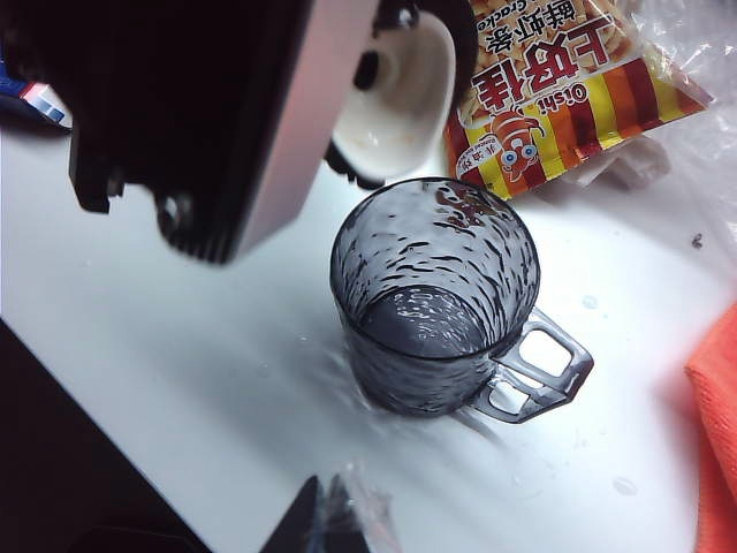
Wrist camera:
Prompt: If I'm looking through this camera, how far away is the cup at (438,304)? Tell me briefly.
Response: From the lens, the cup at (438,304) is about 279 millimetres away.

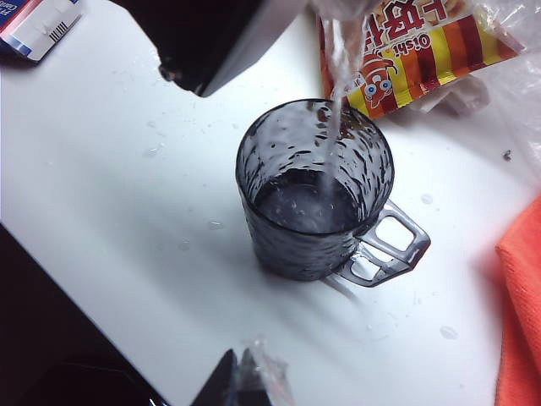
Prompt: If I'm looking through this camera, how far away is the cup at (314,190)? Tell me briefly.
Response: From the lens, the cup at (314,190) is about 272 millimetres away.

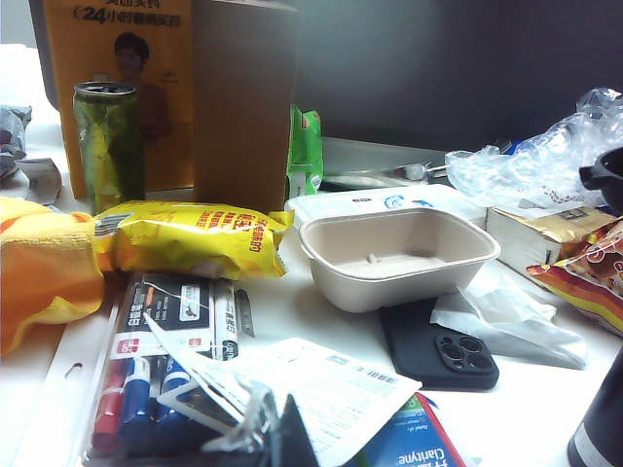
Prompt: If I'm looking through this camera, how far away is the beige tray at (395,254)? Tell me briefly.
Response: From the lens, the beige tray at (395,254) is about 480 millimetres away.

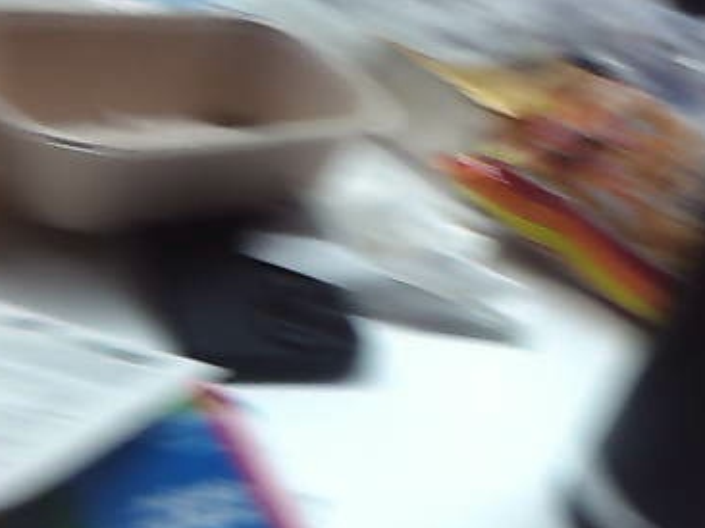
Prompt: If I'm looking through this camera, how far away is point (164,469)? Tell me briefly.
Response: From the lens, point (164,469) is about 240 millimetres away.

